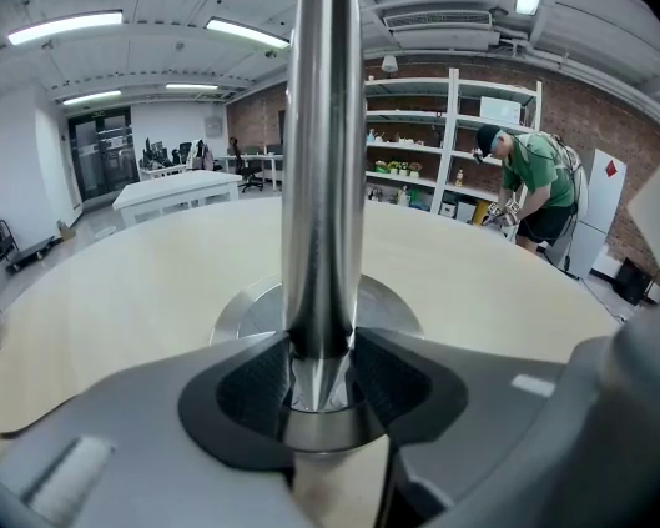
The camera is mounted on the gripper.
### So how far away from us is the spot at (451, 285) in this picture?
0.218 meters.

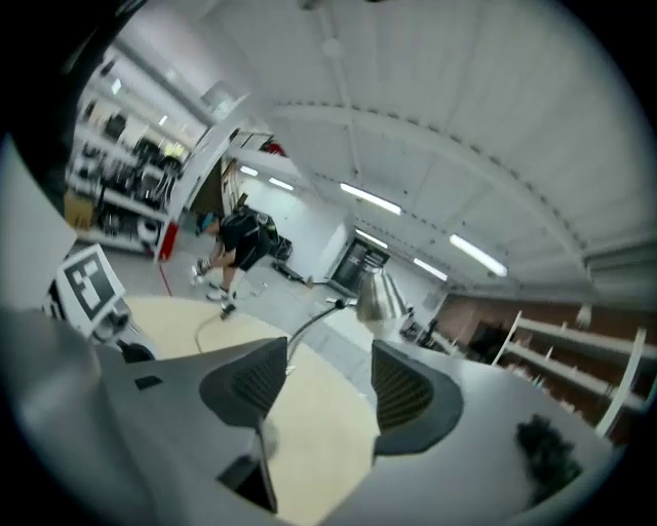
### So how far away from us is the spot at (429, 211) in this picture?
2.604 meters.

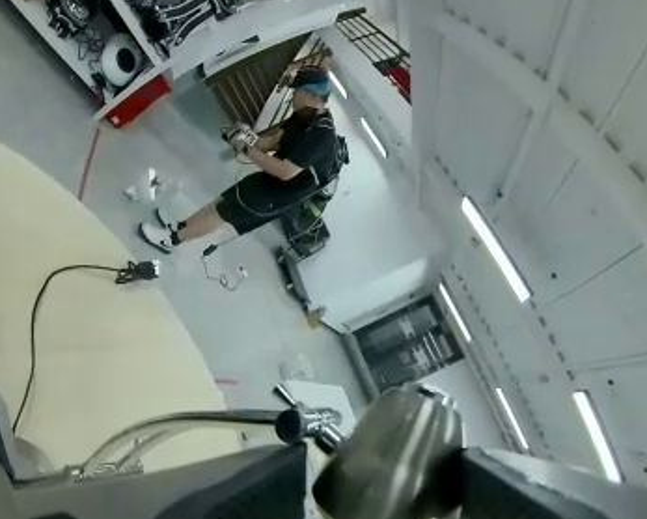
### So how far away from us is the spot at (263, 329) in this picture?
3.125 meters.

